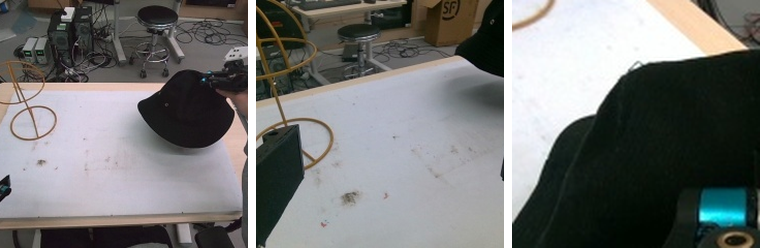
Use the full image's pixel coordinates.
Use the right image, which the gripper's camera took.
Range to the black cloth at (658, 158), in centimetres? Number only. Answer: 13.2
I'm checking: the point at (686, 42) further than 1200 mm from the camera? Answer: No
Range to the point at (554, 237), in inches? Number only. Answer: 5.2
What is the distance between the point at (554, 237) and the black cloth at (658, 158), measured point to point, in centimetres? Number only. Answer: 3.7
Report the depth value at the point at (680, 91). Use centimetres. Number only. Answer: 13.8
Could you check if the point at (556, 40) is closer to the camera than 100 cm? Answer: Yes
